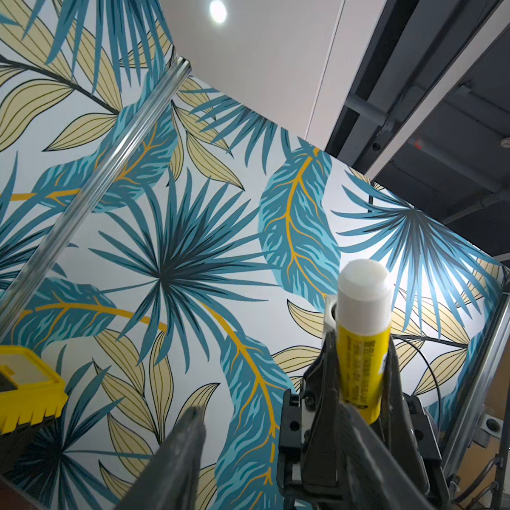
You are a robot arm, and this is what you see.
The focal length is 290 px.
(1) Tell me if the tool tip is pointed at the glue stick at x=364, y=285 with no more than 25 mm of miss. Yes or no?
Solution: no
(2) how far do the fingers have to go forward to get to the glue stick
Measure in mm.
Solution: The glue stick lies ahead of the gripper tips, along the gripper axis, by 36 mm.
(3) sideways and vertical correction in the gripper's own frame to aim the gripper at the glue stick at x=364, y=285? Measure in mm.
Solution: The sideways and vertical offset from the gripper's axis to the glue stick at x=364, y=285 is 39 mm to the right and 25 mm up.
